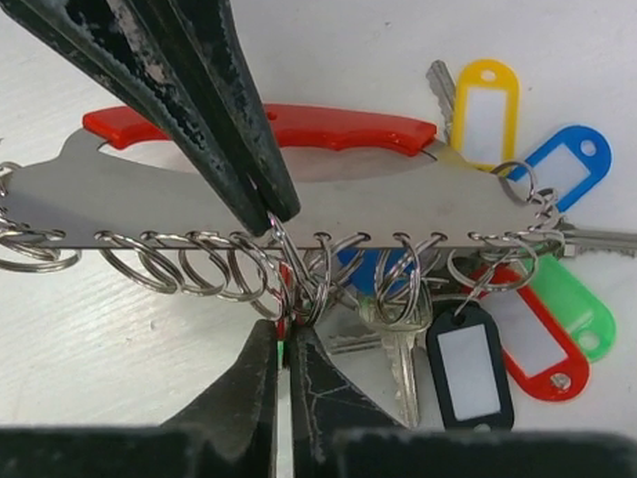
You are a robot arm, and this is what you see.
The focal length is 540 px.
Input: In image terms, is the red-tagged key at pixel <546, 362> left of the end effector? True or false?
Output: false
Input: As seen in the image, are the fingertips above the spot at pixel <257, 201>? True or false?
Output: False.
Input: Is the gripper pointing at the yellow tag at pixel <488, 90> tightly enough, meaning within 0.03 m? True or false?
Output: false
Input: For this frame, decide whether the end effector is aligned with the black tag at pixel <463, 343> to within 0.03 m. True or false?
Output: false
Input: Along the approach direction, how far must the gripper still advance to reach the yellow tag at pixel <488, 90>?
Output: Still 0.09 m.
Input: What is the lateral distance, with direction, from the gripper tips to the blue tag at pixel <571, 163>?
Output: Around 0.10 m right.
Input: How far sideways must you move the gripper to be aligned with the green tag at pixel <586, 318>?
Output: Best guess: 0.10 m right.
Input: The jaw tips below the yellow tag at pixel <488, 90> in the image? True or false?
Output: True.
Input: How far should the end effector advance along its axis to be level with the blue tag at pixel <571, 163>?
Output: 0.06 m more.
